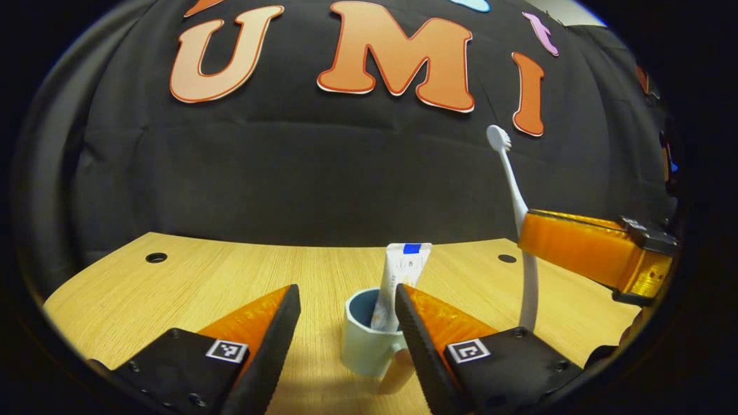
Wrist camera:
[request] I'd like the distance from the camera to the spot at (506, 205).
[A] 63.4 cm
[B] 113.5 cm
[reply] A
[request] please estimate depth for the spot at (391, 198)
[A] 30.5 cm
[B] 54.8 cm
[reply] B
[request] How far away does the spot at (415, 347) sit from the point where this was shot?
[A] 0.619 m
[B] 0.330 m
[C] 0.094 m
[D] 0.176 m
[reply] C
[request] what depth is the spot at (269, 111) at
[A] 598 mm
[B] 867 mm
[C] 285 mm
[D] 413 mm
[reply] D
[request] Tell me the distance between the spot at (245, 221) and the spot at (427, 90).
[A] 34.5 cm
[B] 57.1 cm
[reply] B
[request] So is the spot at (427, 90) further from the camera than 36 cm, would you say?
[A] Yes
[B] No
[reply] A
